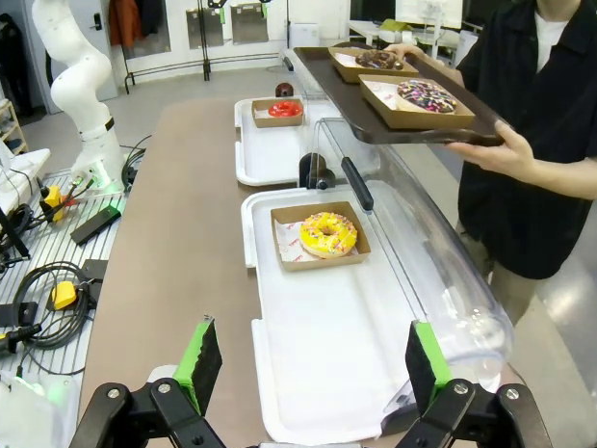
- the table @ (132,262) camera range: 56.2 cm
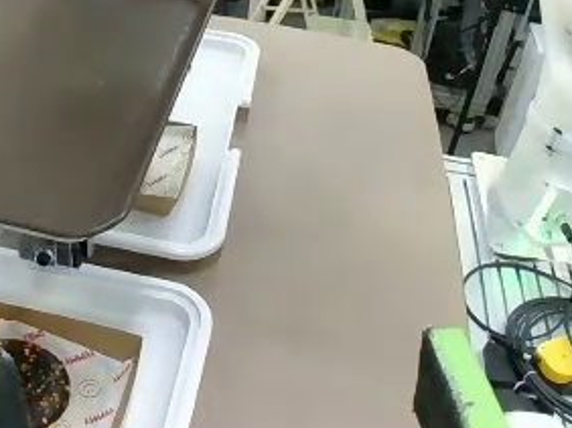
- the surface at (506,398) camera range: 81.2 cm
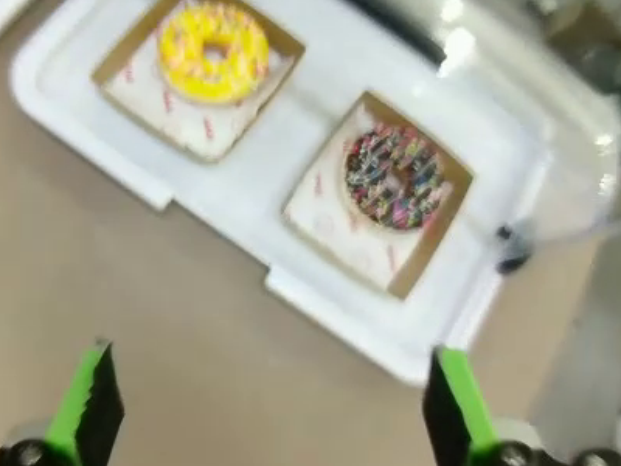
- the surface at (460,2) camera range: 35.7 cm
